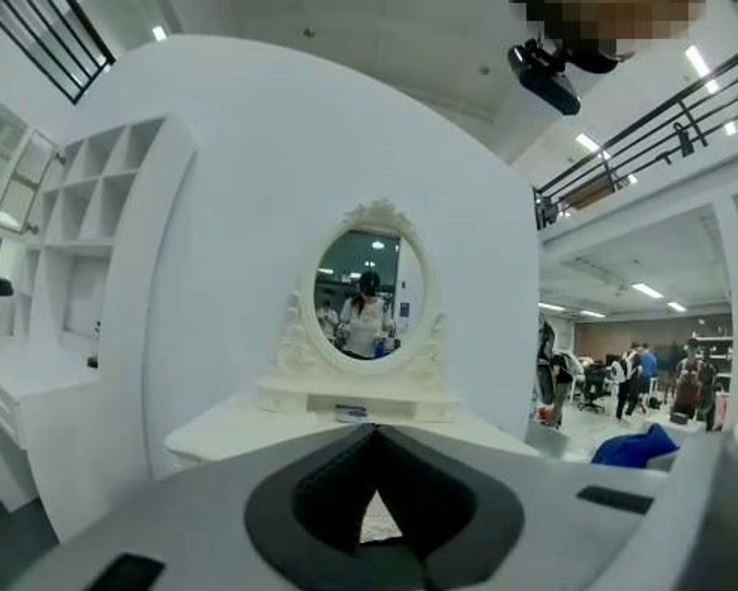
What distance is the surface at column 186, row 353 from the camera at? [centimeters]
77.3 cm
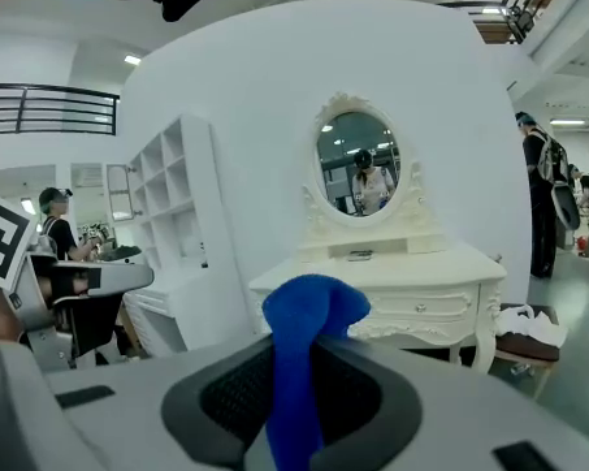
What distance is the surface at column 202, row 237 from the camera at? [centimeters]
124.3 cm
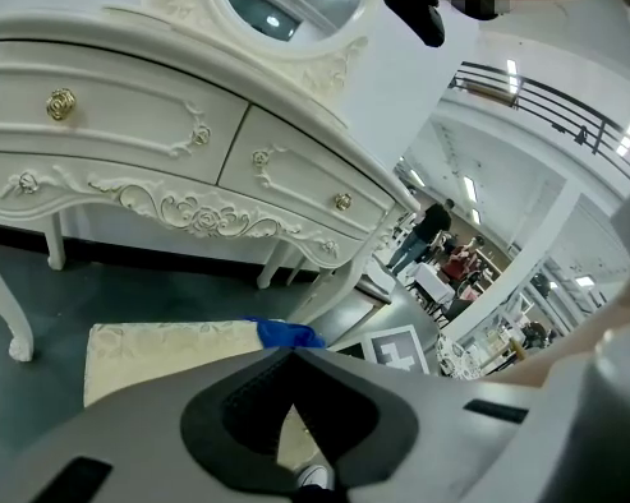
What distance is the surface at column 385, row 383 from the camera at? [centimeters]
6.9 cm
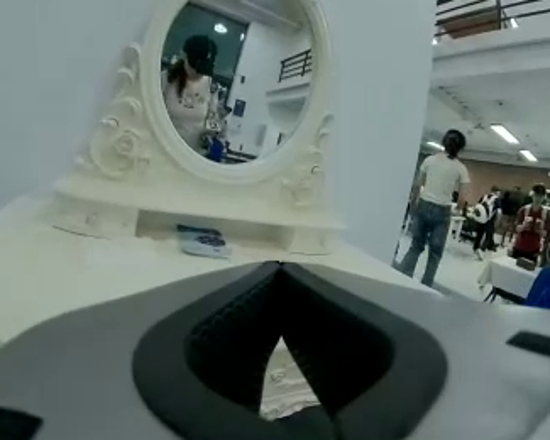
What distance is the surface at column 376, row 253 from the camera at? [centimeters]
108.6 cm
